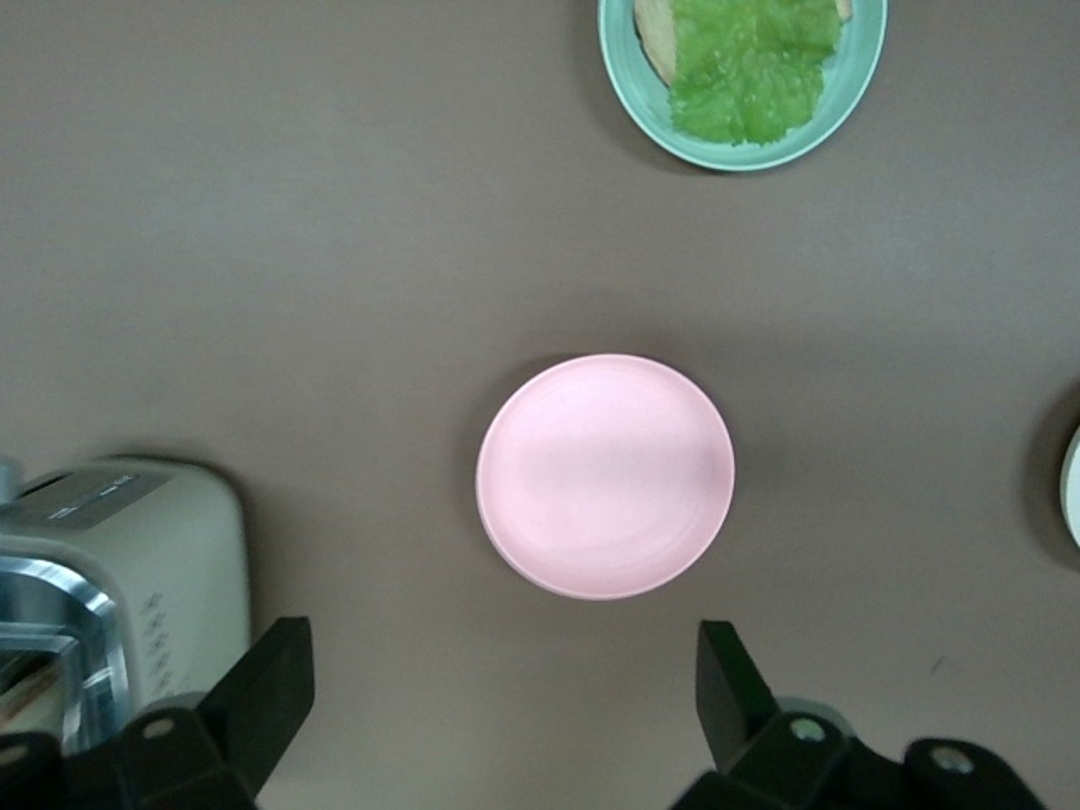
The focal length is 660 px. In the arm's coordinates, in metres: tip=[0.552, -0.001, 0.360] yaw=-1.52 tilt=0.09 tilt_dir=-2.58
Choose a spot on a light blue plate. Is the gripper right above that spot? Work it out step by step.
Light blue plate: at (638, 88)
Going straight down, the gripper lands at: (510, 418)
Error right in the image ~ 0.097 m
Error up in the image ~ 0.233 m
Image right, in the arm's axes = (cos(yaw), sin(yaw)) = (cos(-1.52), sin(-1.52)) = (0.051, -0.999)
Image up, in the arm's axes = (-sin(yaw), cos(yaw)) = (0.999, 0.051)
Move = error right * image right + error up * image up = 0.097 * (0.051, -0.999) + 0.233 * (0.999, 0.051) = (0.238, -0.085) m
New position = tip + move = (0.552, -0.001) + (0.238, -0.085) = (0.790, -0.086) m
Length of the move = sqrt(0.238**2 + (-0.085)**2) = 0.253 m
Lined up (within 0.02 m)? 0.253 >= 0.02, so no
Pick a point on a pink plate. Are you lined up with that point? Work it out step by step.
Pink plate: at (604, 471)
Going straight down, the gripper lands at: (510, 418)
Error right in the image ~ 0.074 m
Error up in the image ~ -0.047 m
Image right, in the arm's axes = (cos(yaw), sin(yaw)) = (cos(-1.52), sin(-1.52)) = (0.051, -0.999)
Image up, in the arm's axes = (-sin(yaw), cos(yaw)) = (0.999, 0.051)
Move = error right * image right + error up * image up = 0.074 * (0.051, -0.999) + (-0.047) * (0.999, 0.051) = (-0.043, -0.076) m
New position = tip + move = (0.552, -0.001) + (-0.043, -0.076) = (0.509, -0.077) m
Length of the move = sqrt((-0.043)**2 + (-0.076)**2) = 0.087 m
Lined up (within 0.02 m)? 0.087 >= 0.02, so no
